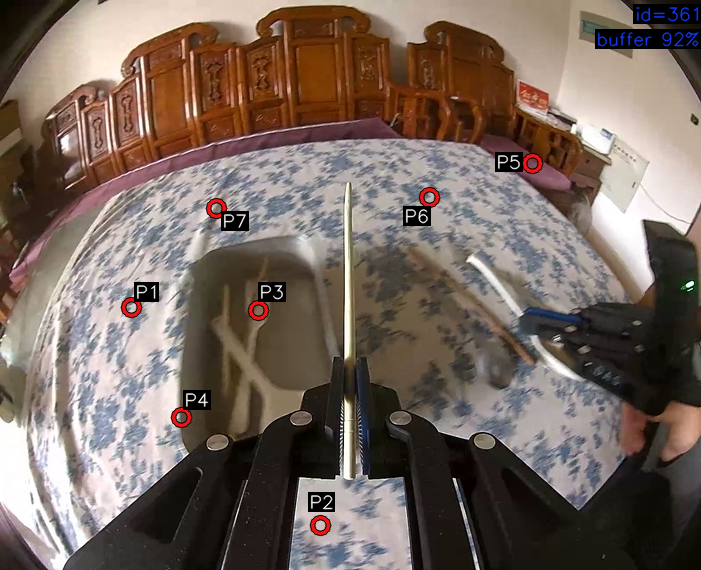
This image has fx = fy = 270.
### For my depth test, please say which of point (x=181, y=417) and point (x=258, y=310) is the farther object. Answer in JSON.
{"value": "point (x=258, y=310)"}

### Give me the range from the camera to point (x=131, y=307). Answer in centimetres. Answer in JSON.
{"value_cm": 26.7}

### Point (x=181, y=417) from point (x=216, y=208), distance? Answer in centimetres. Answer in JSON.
{"value_cm": 35.8}

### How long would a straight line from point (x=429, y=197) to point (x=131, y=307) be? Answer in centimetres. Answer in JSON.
{"value_cm": 48.6}

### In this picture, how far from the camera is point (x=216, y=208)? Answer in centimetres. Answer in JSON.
{"value_cm": 39.6}

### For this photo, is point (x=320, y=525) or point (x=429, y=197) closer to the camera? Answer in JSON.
{"value": "point (x=320, y=525)"}

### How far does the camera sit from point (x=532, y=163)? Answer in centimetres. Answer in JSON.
{"value_cm": 89.2}

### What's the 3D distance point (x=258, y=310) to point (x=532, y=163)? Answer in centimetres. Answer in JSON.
{"value_cm": 126.6}

